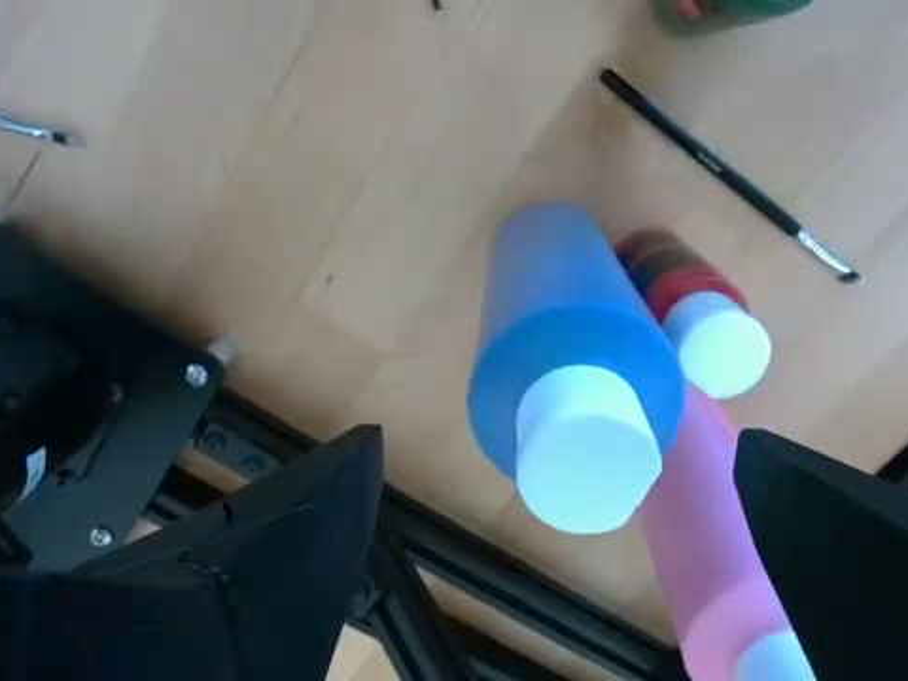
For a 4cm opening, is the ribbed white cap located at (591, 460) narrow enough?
Yes
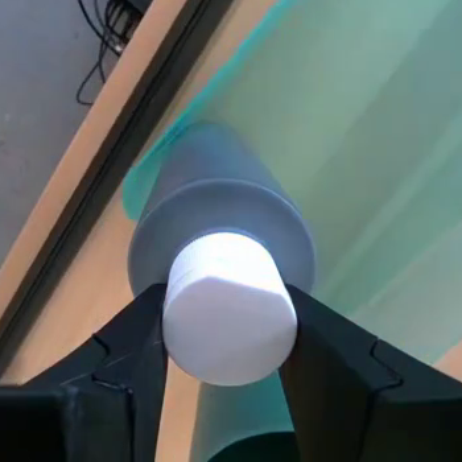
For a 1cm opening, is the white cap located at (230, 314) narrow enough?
No
